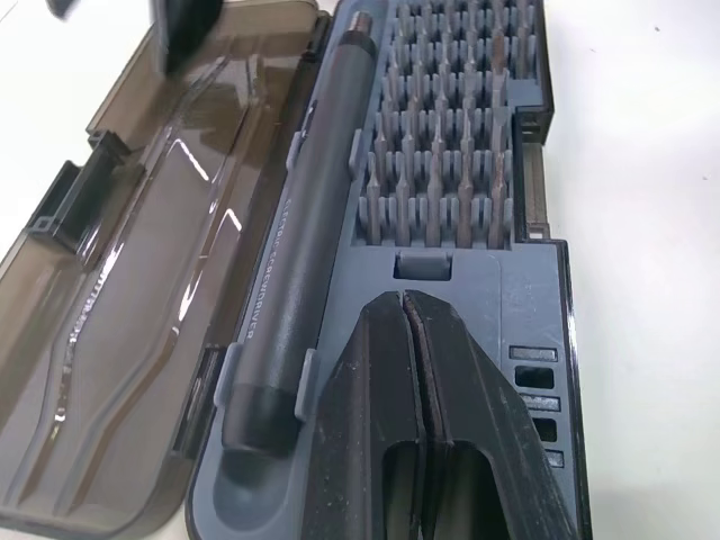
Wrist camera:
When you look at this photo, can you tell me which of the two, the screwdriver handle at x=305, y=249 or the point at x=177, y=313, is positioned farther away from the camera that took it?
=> the point at x=177, y=313
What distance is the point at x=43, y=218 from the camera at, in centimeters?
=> about 15 cm
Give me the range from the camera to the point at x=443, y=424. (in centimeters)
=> about 6 cm
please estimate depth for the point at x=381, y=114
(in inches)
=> about 5 in
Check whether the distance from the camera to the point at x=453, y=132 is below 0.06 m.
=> no
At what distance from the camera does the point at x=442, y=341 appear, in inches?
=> about 3 in
